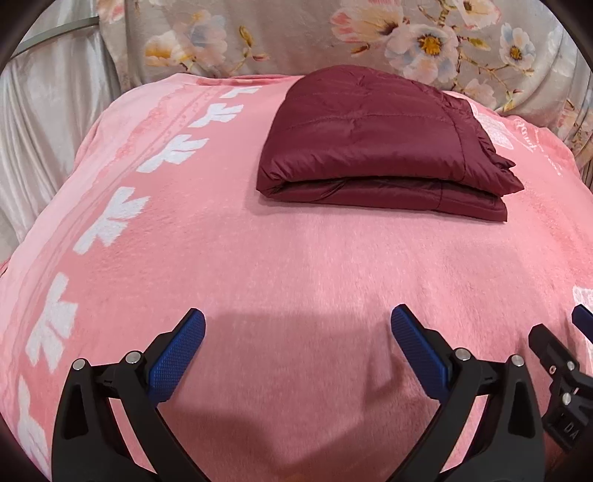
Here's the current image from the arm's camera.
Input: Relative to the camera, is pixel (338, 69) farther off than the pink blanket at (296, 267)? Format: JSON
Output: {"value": true}
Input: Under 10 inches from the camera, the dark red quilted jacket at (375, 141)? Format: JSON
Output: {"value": true}
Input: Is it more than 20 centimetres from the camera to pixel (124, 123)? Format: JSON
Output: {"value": true}
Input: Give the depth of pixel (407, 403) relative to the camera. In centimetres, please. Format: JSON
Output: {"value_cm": 8.5}
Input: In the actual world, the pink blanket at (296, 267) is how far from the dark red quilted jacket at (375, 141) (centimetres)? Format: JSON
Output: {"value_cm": 10.7}
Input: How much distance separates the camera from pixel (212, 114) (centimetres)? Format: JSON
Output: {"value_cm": 39.5}
